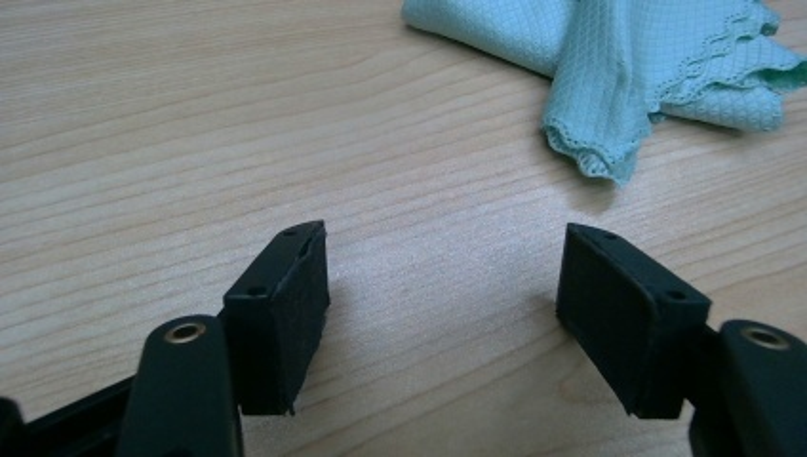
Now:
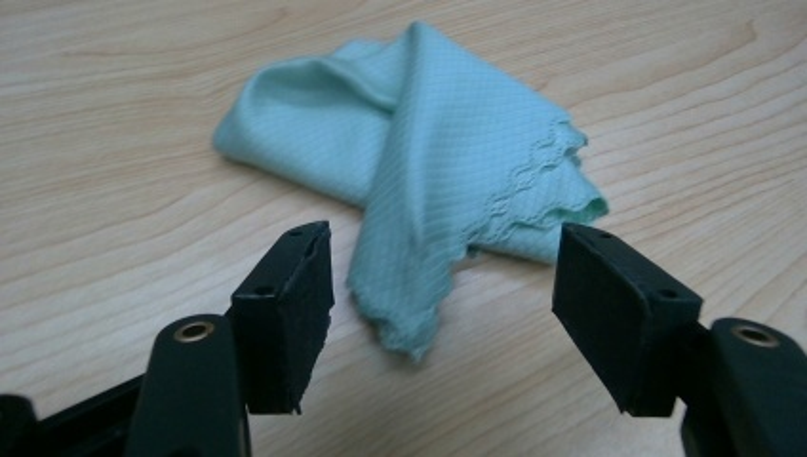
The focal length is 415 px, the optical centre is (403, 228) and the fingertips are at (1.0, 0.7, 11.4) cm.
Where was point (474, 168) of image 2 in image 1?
[667, 34]
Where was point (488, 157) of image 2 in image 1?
[681, 25]
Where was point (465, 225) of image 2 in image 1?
[660, 82]
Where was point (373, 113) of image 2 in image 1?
out of view
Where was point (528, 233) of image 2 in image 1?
[725, 93]
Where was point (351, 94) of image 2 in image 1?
out of view
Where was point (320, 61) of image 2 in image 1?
out of view
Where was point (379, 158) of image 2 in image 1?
[569, 23]
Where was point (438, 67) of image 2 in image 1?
out of view
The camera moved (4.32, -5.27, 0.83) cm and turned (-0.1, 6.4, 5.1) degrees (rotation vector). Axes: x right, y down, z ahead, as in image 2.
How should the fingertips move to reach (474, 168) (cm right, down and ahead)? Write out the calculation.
In image 1: (667, 34)
Lens distortion: small
Without the rotation = (667, 34) rotated by (0.1, -6.4, -5.1) degrees = (589, 25)
Parallax in y = 25 - 168 = -143 px
Pixels from centre = 25 - 228 = -203 px
Depth = (focal length × move down - pixels from centre × move ahead) / parallax = (415 × (-5.27) - (-203) × 0.83) / (-143) = (-2187.05 - (-168.49)) / (-143) = -2018.56 / (-143) = 14.1 cm
Right of the camera = (x - centre x) × depth / focal length = (474 - 403) × 14.1 / 415 = 2.4 cm
Down from the camera = (y - centre y) × depth / focal length = (168 - 228) × 14.1 / 415 = -2.0 cm
Offset = (right, down, depth) - fingertips = (2.4, -2.0, 14.1) - (1.0, 0.7, 11.4) = (1.4, -2.7, 2.7) cm
Between the fingers? no
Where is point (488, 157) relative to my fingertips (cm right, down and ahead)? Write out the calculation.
In image 1: (681, 25)
Lens distortion: small
Without the rotation = (681, 25) rotated by (0.1, -6.4, -5.1) degrees = (601, 16)
Parallax in y = 16 - 157 = -141 px
Pixels from centre = 16 - 228 = -212 px
Depth = (focal length × move down - pixels from centre × move ahead) / parallax = (415 × (-5.27) - (-212) × 0.83) / (-141) = (-2187.05 - (-175.96)) / (-141) = -2011.09 / (-141) = 14.3 cm
Right of the camera = (x - centre x) × depth / focal length = (488 - 403) × 14.3 / 415 = 2.9 cm
Down from the camera = (y - centre y) × depth / focal length = (157 - 228) × 14.3 / 415 = -2.4 cm
Offset = (right, down, depth) - fingertips = (2.9, -2.4, 14.3) - (1.0, 0.7, 11.4) = (1.9, -3.1, 2.9) cm
Between the fingers? no
